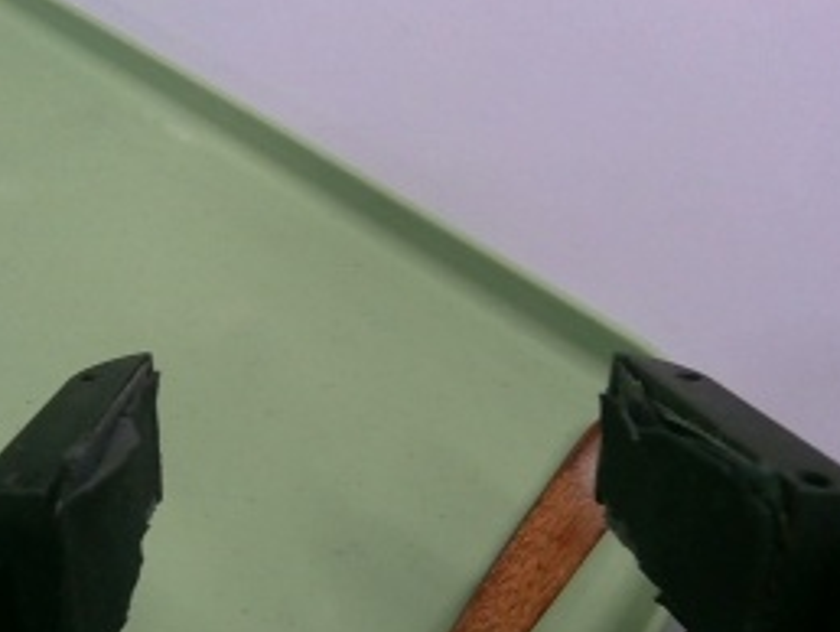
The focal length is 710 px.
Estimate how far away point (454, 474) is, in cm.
16.6
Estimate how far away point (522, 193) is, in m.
0.211
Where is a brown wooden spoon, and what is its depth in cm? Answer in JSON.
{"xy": [558, 532], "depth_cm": 15.4}
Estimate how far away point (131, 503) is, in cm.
8.6
